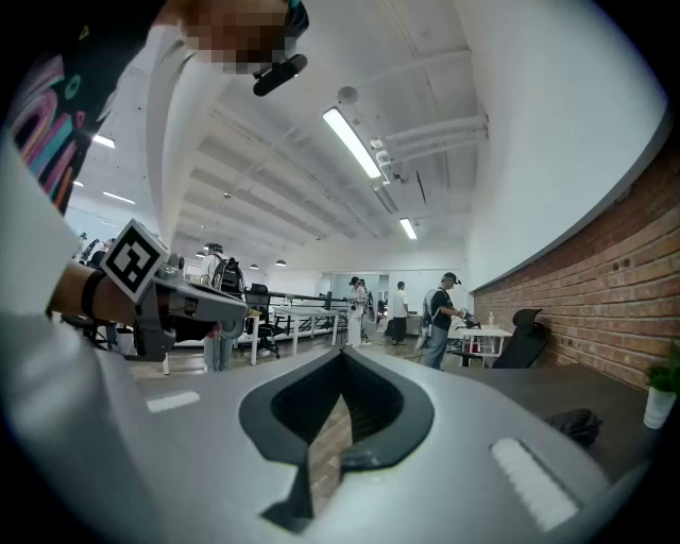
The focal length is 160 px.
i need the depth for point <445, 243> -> 411.8cm
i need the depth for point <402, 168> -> 212.4cm
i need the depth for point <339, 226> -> 494.0cm
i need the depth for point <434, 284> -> 407.1cm
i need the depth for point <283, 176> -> 300.3cm
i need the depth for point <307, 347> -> 281.5cm
